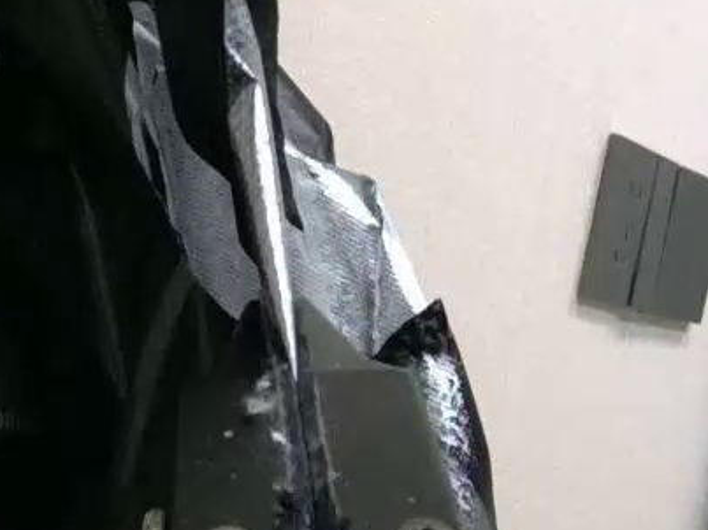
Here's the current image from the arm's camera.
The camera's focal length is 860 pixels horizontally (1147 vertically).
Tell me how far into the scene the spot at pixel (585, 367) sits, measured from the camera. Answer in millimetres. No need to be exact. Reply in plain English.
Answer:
It's roughly 635 mm from the lens.
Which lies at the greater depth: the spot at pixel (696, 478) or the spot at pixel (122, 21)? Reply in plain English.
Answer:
The spot at pixel (696, 478).
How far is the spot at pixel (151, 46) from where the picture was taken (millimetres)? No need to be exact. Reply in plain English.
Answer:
Roughly 158 mm from the viewpoint.
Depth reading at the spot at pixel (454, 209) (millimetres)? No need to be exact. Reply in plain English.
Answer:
I'd say 517 mm.
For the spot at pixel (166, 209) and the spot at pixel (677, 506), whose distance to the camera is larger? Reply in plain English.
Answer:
The spot at pixel (677, 506) is further away.
